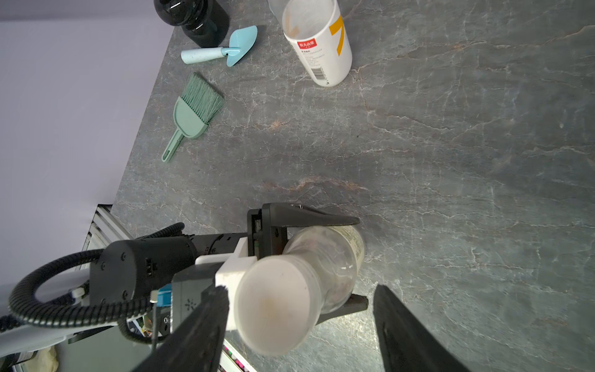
Compute the x-y correction (tool frame, no approach) needed to point the gripper at the white cap at <277, 305>. No need to be exact.
Answer: 1 centimetre to the left / 0 centimetres down.
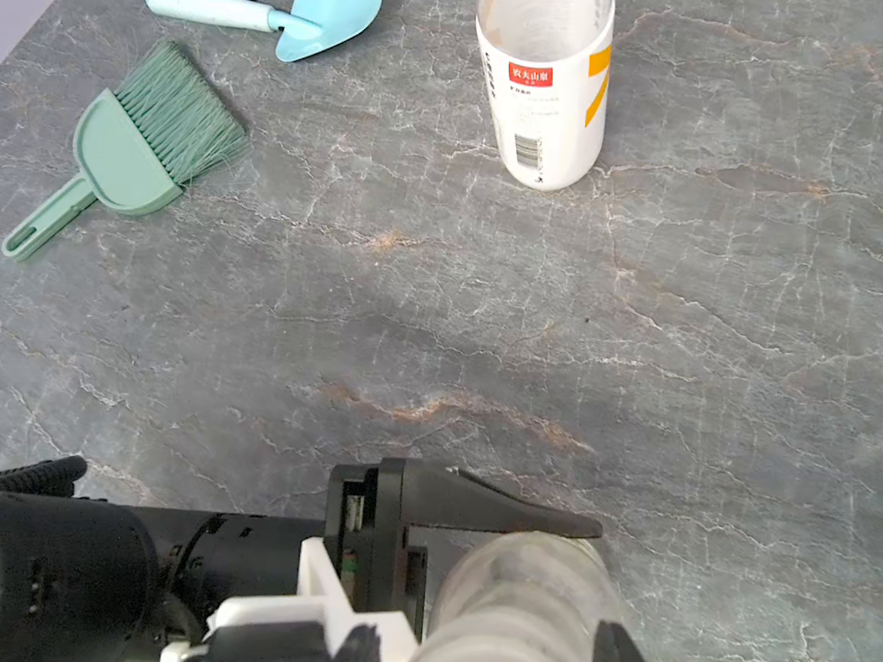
Compute the x-y correction (tool frame, no approach) needed to point the gripper at the green hand brush at <160, 129>. No need to be exact.
Answer: 25 centimetres to the left / 6 centimetres up.
